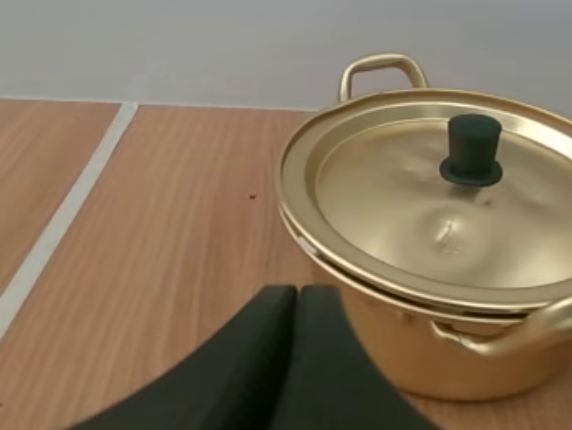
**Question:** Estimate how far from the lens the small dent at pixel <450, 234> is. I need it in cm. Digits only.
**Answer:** 25.1

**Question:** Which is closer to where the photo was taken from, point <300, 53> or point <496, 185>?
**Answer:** point <496, 185>

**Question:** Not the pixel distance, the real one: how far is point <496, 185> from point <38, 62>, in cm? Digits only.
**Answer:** 36.2

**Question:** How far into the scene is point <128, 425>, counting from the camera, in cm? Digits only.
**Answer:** 7.2

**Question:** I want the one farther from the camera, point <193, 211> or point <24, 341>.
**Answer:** point <193, 211>

